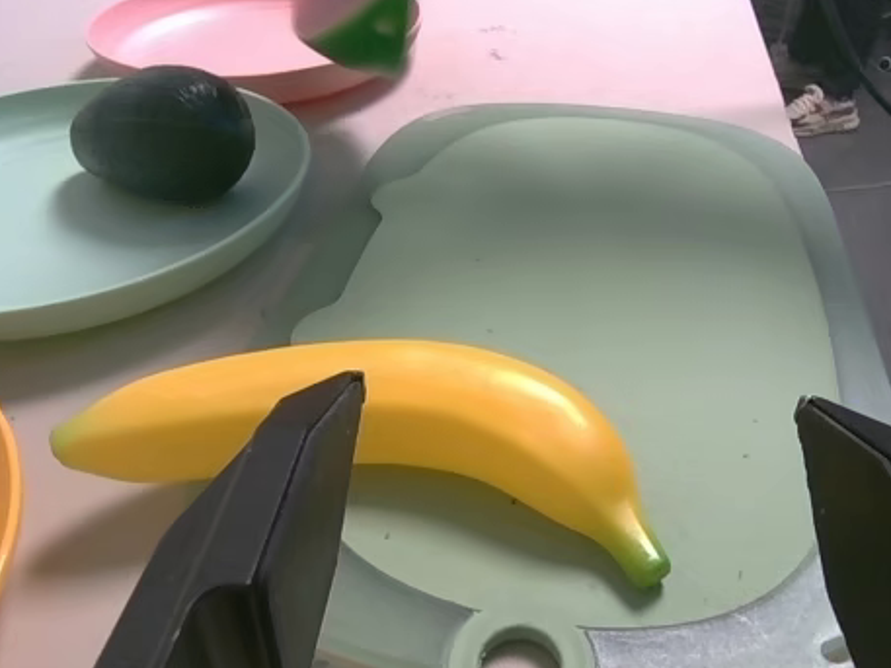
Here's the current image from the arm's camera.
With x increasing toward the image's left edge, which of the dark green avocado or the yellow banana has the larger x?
The dark green avocado.
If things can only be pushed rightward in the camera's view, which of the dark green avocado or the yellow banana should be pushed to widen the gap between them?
The yellow banana.
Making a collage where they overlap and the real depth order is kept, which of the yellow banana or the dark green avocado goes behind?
The dark green avocado.
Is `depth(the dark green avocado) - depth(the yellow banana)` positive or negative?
Positive.
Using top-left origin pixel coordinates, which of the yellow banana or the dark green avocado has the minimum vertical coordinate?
The dark green avocado.
